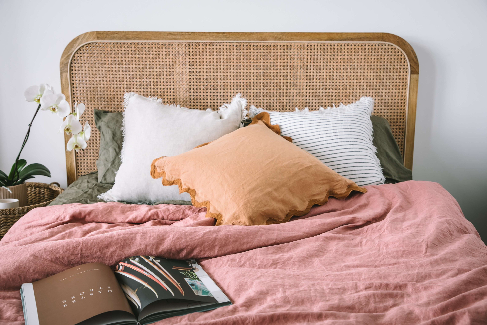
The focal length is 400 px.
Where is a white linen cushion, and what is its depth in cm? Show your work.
Pixel: (164, 141)
Endpoints: (98, 196), (238, 94)
Size in the image = sqrt((238 - 98)^2 + (196 - 94)^2) = 173 px
Physical size: about 62.7 cm
Distance from the camera = focal length * physical size / size in the image = 400 * 62.7 / 173 = 145.0 cm
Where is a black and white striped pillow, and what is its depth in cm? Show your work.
Pixel: (335, 138)
Endpoints: (250, 106), (380, 162)
Size in the image = sqrt((380 - 250)^2 + (162 - 106)^2) = 142 px
Physical size: about 52.6 cm
Distance from the camera = focal length * physical size / size in the image = 400 * 52.6 / 142 = 148.2 cm
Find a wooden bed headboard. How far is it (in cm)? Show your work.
Pixel: (240, 73)
Endpoints: (62, 75), (418, 73)
Size in the image = sqrt((418 - 62)^2 + (75 - 73)^2) = 356 px
Physical size: about 157.5 cm
Distance from the camera = focal length * physical size / size in the image = 400 * 157.5 / 356 = 177.0 cm
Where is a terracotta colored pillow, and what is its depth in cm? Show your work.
Pixel: (252, 177)
Endpoints: (150, 169), (365, 190)
Size in the image = sqrt((365 - 150)^2 + (190 - 169)^2) = 216 px
Physical size: about 64.2 cm
Distance from the camera = focal length * physical size / size in the image = 400 * 64.2 / 216 = 118.9 cm
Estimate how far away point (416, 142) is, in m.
1.89
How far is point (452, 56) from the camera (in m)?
1.82
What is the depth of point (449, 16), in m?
1.80
